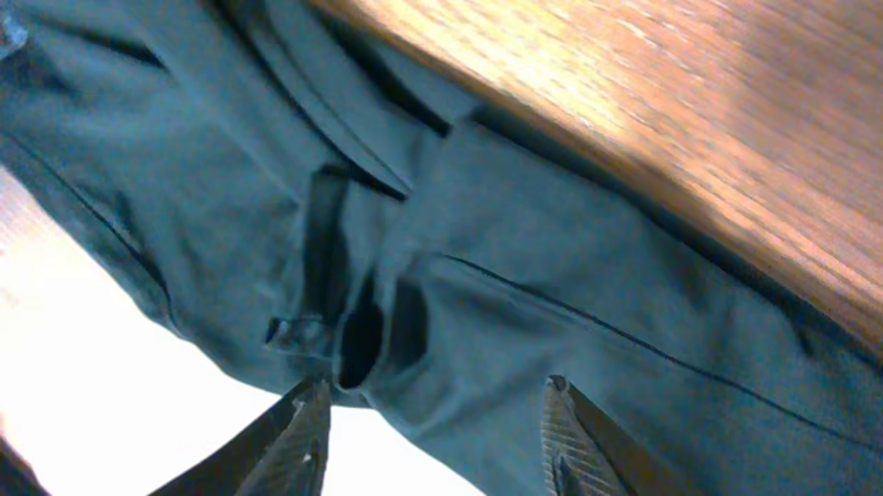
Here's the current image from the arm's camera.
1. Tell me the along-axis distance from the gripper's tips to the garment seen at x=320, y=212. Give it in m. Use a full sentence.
Counting only the direction the gripper points, the garment seen at x=320, y=212 is ahead of the jaw tips by 0.116 m.
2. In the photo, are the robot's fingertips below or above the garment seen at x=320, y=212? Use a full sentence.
The robot's fingertips appear below the garment seen at x=320, y=212 in the photo.
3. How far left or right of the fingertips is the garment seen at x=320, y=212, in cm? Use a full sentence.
In the left-right direction, the garment seen at x=320, y=212 is displaced from the claw by 5.3 cm to the left.
